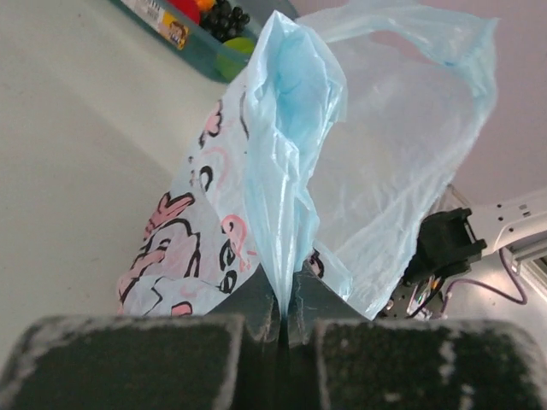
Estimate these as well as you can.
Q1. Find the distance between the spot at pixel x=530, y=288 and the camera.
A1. 0.757 m or so.

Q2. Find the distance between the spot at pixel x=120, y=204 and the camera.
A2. 0.434 m or so.

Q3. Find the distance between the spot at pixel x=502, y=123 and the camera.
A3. 0.676 m or so.

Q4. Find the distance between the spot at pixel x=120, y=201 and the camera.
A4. 0.436 m or so.

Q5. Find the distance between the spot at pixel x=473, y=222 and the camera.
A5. 0.474 m or so.

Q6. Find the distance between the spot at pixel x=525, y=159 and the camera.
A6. 0.688 m or so.

